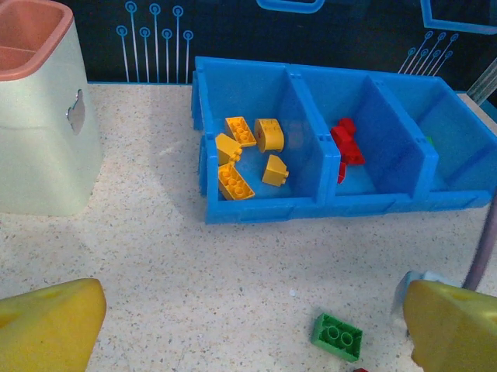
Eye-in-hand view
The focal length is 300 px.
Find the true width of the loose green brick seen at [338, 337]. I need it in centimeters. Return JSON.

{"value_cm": 3.7}

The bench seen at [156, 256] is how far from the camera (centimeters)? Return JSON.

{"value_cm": 36.4}

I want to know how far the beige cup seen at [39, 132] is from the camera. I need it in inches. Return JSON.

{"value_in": 10.5}

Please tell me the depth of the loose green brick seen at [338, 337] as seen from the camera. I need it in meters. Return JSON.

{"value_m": 0.329}

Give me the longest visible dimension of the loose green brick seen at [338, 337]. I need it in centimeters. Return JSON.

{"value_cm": 5.2}

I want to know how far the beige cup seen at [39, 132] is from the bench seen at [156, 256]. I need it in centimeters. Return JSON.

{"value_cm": 18.2}

